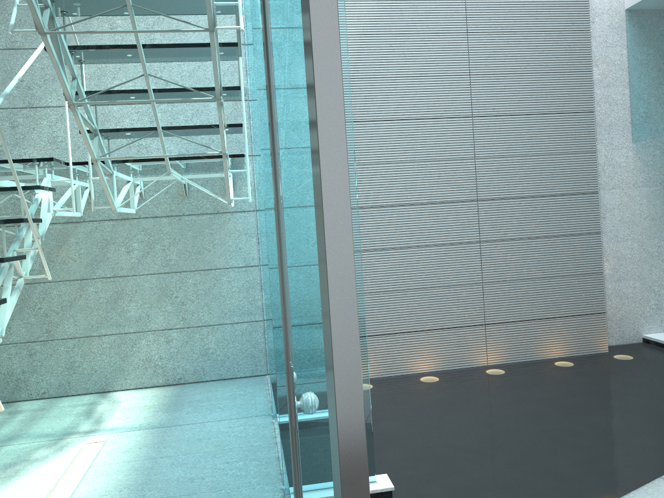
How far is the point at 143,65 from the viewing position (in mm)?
2552

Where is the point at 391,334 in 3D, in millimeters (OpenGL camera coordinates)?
(435, -770, -4209)

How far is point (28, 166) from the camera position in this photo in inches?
121

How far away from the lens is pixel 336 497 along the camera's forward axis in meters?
0.60

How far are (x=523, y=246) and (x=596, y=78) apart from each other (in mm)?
1533

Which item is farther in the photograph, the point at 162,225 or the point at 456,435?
the point at 162,225

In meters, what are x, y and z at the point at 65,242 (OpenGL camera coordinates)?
(-1.85, -0.10, -4.00)

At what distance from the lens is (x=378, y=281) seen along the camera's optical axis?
4176 mm

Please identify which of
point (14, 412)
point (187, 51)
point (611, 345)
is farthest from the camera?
point (611, 345)

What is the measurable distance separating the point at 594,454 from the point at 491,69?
2.76m

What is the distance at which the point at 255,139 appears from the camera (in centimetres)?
286

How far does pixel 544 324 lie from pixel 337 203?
4.20m

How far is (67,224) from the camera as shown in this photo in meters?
4.00

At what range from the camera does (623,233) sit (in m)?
4.67

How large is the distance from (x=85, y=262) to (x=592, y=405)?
11.2 ft

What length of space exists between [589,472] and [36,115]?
3.94 metres

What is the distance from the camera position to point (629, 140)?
467cm

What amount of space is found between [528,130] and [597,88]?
81cm

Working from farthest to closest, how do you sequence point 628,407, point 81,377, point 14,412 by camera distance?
point 81,377, point 14,412, point 628,407

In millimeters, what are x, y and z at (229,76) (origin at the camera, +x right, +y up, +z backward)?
(-740, 1108, -4163)

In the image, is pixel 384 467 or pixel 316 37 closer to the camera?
pixel 316 37

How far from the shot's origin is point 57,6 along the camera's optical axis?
2391 mm

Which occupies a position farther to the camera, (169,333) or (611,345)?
(611,345)
